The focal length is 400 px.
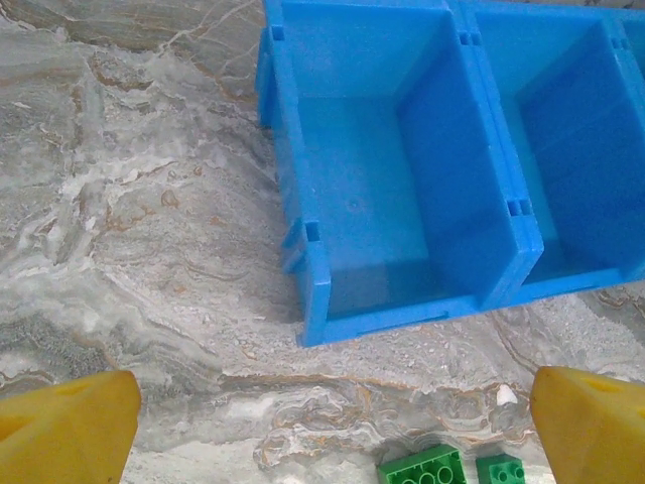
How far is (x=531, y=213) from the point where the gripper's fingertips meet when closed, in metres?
0.234

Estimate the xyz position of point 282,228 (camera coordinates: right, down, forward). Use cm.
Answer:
(-3.9, -1.2, 34.4)

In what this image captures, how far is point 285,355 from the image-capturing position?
0.318 metres

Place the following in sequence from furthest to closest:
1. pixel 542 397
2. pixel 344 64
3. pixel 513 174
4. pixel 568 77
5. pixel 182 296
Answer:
pixel 568 77 > pixel 344 64 > pixel 182 296 > pixel 513 174 > pixel 542 397

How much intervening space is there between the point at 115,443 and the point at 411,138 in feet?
1.141

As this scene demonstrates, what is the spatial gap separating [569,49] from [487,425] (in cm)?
35.6

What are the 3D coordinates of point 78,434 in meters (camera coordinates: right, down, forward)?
(-0.046, 0.036, 0.073)

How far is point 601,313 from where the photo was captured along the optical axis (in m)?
0.404

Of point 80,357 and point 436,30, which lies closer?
point 80,357

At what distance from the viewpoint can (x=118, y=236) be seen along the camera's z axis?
12.17 inches

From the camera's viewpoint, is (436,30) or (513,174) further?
(436,30)

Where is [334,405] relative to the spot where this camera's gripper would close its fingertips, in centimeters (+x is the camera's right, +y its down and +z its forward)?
(0.4, 9.7, 22.5)

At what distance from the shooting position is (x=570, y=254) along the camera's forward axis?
0.400 metres

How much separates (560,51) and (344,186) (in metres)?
0.245

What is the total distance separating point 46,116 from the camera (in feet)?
1.041

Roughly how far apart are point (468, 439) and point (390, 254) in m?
0.172

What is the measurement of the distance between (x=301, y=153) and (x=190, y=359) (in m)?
0.178

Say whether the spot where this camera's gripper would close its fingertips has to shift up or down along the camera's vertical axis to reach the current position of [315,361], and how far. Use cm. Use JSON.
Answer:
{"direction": "down", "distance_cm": 6.2}

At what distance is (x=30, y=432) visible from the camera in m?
0.064

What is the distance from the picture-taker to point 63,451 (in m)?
0.069

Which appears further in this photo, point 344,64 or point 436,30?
point 344,64

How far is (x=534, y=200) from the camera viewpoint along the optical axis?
416 millimetres

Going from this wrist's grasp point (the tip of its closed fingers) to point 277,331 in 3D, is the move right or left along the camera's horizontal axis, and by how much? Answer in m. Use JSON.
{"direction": "left", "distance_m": 0.042}

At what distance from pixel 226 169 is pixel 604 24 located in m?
0.351

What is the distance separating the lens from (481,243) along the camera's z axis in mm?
298

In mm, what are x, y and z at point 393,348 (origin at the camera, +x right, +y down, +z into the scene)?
(57, 91, 341)

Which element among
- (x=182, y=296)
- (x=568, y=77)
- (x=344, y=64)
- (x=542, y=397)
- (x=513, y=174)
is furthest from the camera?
(x=568, y=77)
